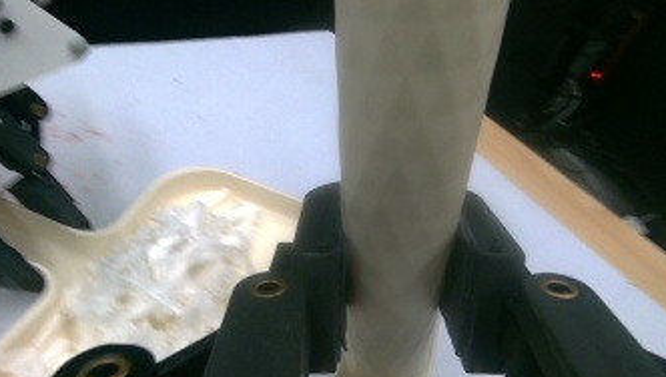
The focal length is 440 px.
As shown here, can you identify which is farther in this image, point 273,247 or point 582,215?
point 582,215

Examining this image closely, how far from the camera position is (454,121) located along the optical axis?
66mm

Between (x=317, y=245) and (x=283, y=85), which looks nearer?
(x=317, y=245)

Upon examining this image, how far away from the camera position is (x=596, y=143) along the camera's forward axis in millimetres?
1744

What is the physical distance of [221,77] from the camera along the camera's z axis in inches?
15.34

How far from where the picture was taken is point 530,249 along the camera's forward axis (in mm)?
300

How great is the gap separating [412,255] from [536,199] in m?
0.34

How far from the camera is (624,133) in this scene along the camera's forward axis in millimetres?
1614

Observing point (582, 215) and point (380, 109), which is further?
point (582, 215)

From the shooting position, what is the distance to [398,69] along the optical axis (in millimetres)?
61

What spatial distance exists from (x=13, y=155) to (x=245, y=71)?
0.24m

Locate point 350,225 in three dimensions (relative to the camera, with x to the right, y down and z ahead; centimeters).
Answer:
(0.3, 0.7, 8.3)

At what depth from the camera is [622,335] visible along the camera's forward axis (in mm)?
57

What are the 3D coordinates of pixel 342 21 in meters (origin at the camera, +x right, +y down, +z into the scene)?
(0.001, -0.024, 0.064)

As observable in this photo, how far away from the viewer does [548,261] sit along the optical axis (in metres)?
0.29

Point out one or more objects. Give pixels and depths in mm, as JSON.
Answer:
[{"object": "pale brush handle", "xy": [412, 169], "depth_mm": 70}]

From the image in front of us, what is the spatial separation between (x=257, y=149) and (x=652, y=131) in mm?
1690

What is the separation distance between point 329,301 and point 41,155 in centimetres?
18.6
